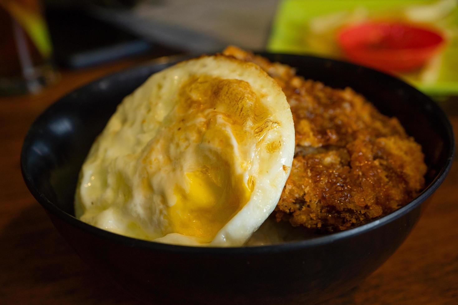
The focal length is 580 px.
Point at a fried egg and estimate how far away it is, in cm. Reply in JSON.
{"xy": [190, 155], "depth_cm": 22.6}
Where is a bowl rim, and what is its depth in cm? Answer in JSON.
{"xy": [235, 250], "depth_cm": 18.6}
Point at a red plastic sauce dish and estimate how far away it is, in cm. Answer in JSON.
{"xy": [390, 44], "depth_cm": 47.5}
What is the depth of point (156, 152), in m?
0.23
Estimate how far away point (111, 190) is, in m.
0.24
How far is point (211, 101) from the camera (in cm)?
24.2
